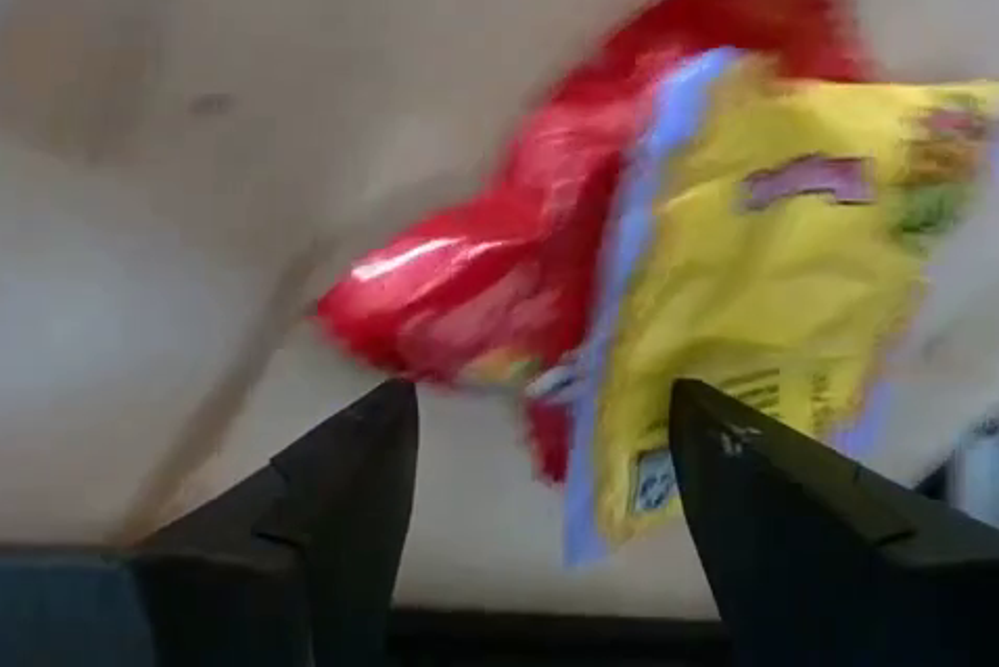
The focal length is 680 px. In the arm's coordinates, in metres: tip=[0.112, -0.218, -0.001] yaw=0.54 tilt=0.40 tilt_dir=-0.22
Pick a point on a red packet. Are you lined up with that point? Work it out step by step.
Red packet: pixel (485, 281)
Where the gripper would land: (551, 414)
Error right in the image: about -0.010 m
Error up in the image: about 0.027 m
Image right, in the arm's axes = (cos(yaw), sin(yaw)) = (cos(0.54), sin(0.54)) = (0.858, 0.514)
Image up, in the arm's axes = (-sin(yaw), cos(yaw)) = (-0.514, 0.858)
Move = error right * image right + error up * image up = -0.010 * (0.858, 0.514) + 0.027 * (-0.514, 0.858) = (-0.022, 0.018) m
Goal = tip + move = (0.112, -0.218) + (-0.022, 0.018) = (0.090, -0.200) m
Length of the move = sqrt((-0.022)^2 + 0.018^2) = 0.028 m
Lined up (within 0.02 m)? 0.028 >= 0.02, so no
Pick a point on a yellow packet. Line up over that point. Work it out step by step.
Yellow packet: pixel (780, 247)
Where the gripper would land: (551, 414)
Error right in the image: about 0.032 m
Error up in the image: about 0.028 m
Image right, in the arm's axes = (cos(yaw), sin(yaw)) = (cos(0.54), sin(0.54)) = (0.858, 0.514)
Image up, in the arm's axes = (-sin(yaw), cos(yaw)) = (-0.514, 0.858)
Move = error right * image right + error up * image up = 0.032 * (0.858, 0.514) + 0.028 * (-0.514, 0.858) = (0.013, 0.040) m
Goal = tip + move = (0.112, -0.218) + (0.013, 0.040) = (0.125, -0.178) m
Length of the move = sqrt(0.013^2 + 0.040^2) = 0.042 m
Lined up before moving (within 0.02 m)? 0.042 >= 0.02, so no
